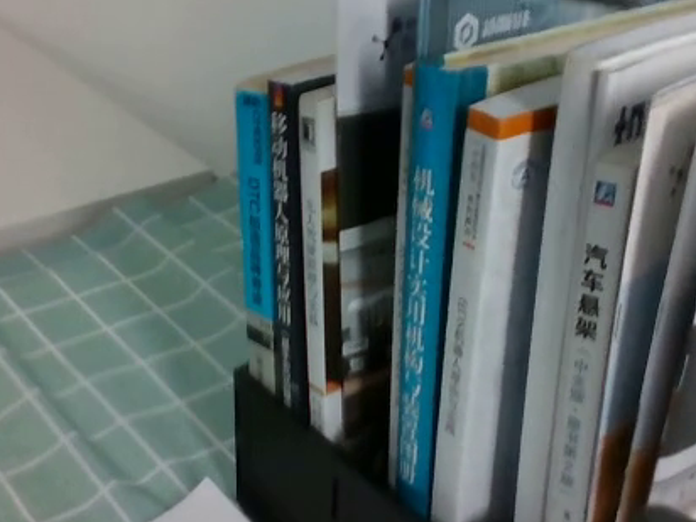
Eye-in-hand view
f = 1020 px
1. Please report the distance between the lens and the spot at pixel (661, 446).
33.0cm
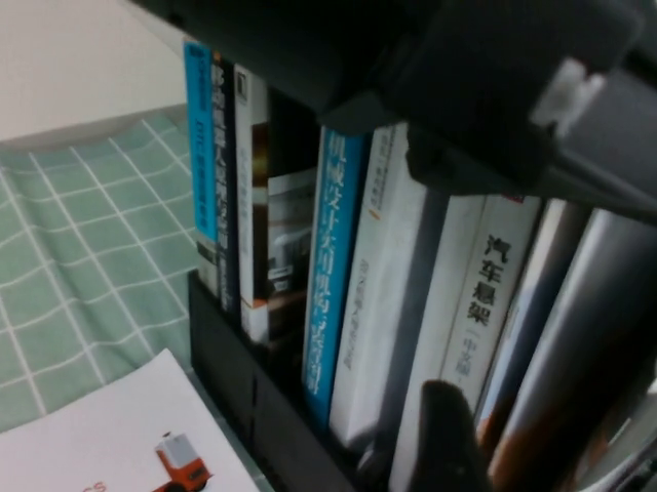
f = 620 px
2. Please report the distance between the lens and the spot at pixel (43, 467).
36.8cm
